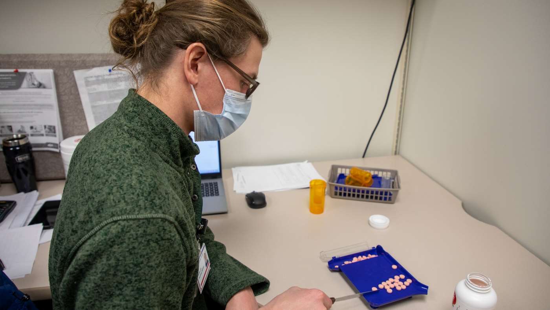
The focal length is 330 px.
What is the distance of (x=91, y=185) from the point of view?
0.50 meters

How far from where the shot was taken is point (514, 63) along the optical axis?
990 mm

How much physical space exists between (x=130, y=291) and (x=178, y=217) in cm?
12

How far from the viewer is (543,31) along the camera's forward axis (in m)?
0.90

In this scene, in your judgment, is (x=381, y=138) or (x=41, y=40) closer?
(x=41, y=40)

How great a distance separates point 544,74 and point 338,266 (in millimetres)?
765

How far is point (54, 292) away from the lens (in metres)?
0.57

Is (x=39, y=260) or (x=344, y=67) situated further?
(x=344, y=67)

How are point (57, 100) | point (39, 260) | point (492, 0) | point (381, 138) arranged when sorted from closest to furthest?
point (39, 260) < point (492, 0) < point (57, 100) < point (381, 138)

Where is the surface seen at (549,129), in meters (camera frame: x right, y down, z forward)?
(0.75, -0.07, 0.91)

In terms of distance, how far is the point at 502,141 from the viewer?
1.06m

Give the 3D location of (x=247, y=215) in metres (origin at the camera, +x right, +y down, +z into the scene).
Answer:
(-0.09, 0.21, 1.14)

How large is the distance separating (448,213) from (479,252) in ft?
0.70

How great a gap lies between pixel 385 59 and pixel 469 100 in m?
0.46

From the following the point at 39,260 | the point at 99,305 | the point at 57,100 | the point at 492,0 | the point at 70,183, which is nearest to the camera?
the point at 99,305

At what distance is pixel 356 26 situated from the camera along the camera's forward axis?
4.75ft

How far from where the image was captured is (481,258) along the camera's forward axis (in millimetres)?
914

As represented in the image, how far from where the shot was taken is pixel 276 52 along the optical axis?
141 cm

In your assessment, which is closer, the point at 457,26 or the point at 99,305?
the point at 99,305

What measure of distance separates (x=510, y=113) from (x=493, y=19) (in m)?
0.30

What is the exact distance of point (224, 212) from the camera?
1140 millimetres

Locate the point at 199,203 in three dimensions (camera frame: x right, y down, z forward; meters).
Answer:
(-0.18, 0.12, 0.81)

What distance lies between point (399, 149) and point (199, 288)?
1263 millimetres
